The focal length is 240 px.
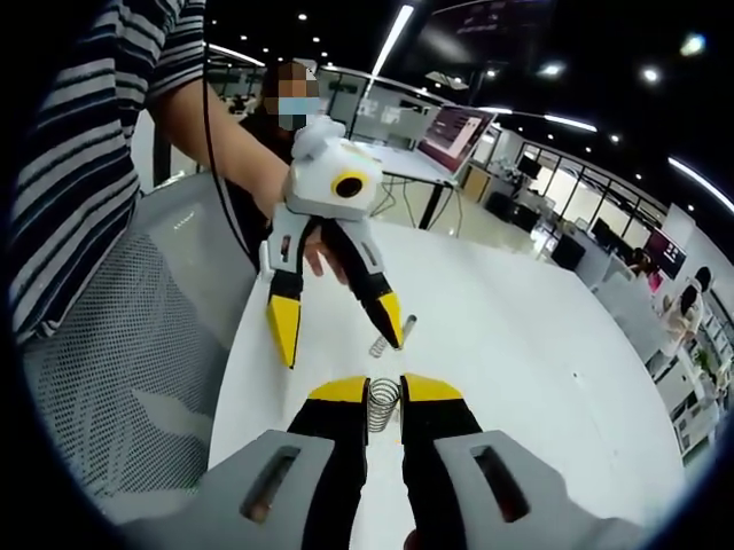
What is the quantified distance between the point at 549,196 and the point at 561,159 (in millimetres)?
1042

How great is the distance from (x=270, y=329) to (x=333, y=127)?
237 millimetres

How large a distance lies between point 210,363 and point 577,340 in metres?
0.73

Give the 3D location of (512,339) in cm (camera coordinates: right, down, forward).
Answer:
(24.7, 12.6, 38.6)

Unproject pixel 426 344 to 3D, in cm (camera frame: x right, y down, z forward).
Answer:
(6.9, 10.4, 33.0)

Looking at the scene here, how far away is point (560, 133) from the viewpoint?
3.97 m

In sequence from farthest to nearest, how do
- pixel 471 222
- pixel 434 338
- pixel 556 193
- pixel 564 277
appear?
pixel 556 193
pixel 471 222
pixel 564 277
pixel 434 338

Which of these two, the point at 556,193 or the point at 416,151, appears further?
the point at 556,193

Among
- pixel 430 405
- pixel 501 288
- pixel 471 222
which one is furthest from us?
pixel 471 222

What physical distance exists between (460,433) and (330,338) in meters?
0.25

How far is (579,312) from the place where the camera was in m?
0.58

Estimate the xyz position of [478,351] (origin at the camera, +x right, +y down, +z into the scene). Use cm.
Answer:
(15.8, 12.5, 34.3)

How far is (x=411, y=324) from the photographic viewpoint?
28.3 centimetres

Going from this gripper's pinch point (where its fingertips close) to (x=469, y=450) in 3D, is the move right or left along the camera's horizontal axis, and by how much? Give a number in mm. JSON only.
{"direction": "right", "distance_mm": 20}

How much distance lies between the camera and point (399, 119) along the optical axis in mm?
4973

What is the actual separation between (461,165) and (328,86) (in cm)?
607.9

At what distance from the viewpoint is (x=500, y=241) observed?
3521 millimetres

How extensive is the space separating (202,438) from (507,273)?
0.73 meters

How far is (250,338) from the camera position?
254 mm

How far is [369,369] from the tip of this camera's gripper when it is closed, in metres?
0.16

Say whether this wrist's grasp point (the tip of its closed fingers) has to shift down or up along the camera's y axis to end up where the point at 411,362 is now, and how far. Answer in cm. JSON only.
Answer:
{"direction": "down", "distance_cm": 5.6}

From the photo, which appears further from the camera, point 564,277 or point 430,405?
point 564,277

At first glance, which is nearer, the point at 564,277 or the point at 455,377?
the point at 455,377

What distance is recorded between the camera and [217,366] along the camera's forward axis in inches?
8.87

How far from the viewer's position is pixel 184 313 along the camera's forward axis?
0.20 metres

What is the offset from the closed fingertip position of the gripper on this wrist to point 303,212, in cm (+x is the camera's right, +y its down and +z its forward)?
(-6.8, -11.2, 7.2)

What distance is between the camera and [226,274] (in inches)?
10.92
